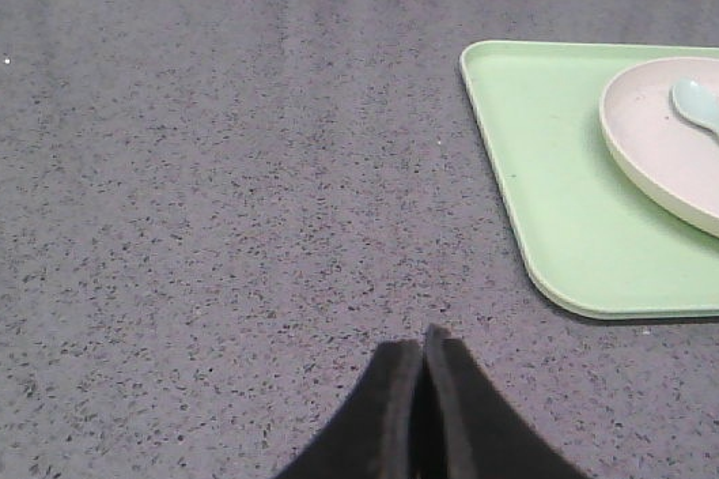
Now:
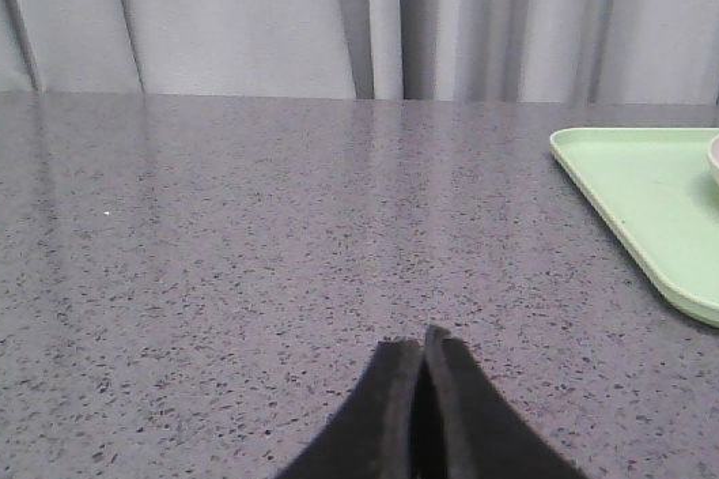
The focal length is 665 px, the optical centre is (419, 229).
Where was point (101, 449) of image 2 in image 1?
[36, 460]
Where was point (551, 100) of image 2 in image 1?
out of view
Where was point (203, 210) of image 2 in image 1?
[106, 151]
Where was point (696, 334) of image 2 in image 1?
[551, 315]
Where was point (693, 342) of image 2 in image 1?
[547, 325]
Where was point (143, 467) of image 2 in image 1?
[75, 477]
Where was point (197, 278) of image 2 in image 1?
[106, 250]
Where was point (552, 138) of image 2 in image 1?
[463, 54]
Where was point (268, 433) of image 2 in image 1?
[181, 438]
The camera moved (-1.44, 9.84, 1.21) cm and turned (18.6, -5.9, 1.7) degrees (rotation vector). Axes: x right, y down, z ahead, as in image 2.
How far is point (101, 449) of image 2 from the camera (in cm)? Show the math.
Match in image 1: (36, 460)
Lens distortion: small
Corrected for the turn = (36, 460) rotated by (-18.6, 5.9, -1.7) degrees = (72, 733)
Disparity in y = 733 − 449 = 284 px
Pixels from centre = 733 − 229 = 504 px
Depth = (focal length × move down − pixels from centre × move ahead) / disparity = (665 × 9.84 − 504 × 1.21) / 284 = (6543.6 − 609.84) / 284 = 5933.76 / 284 = 20.9 cm
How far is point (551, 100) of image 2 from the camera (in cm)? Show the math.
Match in image 1: out of view, so can't triangulate
Depth ≈ 64.5 cm
